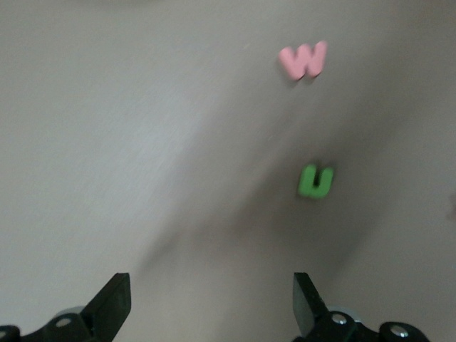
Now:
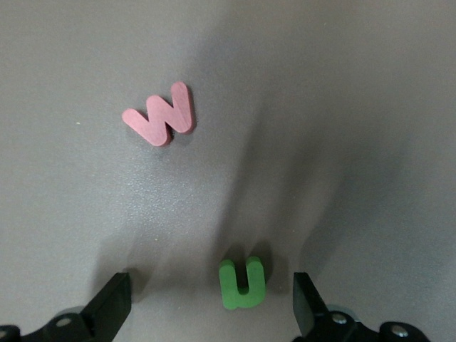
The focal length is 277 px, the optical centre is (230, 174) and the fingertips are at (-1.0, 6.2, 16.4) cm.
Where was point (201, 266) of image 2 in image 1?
[291, 164]
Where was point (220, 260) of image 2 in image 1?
[305, 164]
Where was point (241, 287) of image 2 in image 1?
[314, 184]
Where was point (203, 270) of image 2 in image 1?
[290, 168]
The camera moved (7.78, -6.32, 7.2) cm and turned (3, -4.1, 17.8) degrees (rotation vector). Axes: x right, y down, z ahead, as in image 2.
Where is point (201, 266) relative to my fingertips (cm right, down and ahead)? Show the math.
Same point in image 1: (291, 164)
Lens distortion: small
Without the rotation = (291, 164) rotated by (-3, 4.1, -17.8) degrees = (308, 157)
Disparity in y = 157 - 266 = -109 px
Pixels from centre = 157 - 174 = -17 px
Depth = (focal length * move down - pixels from centre * move ahead) / disparity = (277 * (-6.32) - (-17) * 7.2) / (-109) = (-1750.64 - (-122.4)) / (-109) = -1628.24 / (-109) = 14.9 cm
Right of the camera = (x - centre x) * depth / focal length = (201 - 230) * 14.9 / 277 = -1.6 cm
Down from the camera = (y - centre y) * depth / focal length = (266 - 174) * 14.9 / 277 = 4.9 cm
Offset = (right, down, depth) - fingertips = (-1.6, 4.9, 14.9) - (-1.0, 6.2, 16.4) = (-0.6, -1.3, -1.5) cm
Between the fingers? maybe
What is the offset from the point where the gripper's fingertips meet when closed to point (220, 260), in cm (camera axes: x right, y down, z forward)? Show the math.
Same point in image 1: (305, 164)
Lens distortion: small
Without the rotation = (305, 164) rotated by (-3, 4.1, -17.8) degrees = (322, 152)
Disparity in y = 152 - 260 = -108 px
Pixels from centre = 152 - 174 = -22 px
Depth = (focal length * move down - pixels from centre * move ahead) / disparity = (277 * (-6.32) - (-22) * 7.2) / (-108) = (-1750.64 - (-158.4)) / (-108) = -1592.24 / (-108) = 14.7 cm
Right of the camera = (x - centre x) * depth / focal length = (220 - 230) * 14.7 / 277 = -0.5 cm
Down from the camera = (y - centre y) * depth / focal length = (260 - 174) * 14.7 / 277 = 4.6 cm
Offset = (right, down, depth) - fingertips = (-0.5, 4.6, 14.7) - (-1.0, 6.2, 16.4) = (0.5, -1.6, -1.7) cm
Between the fingers? maybe
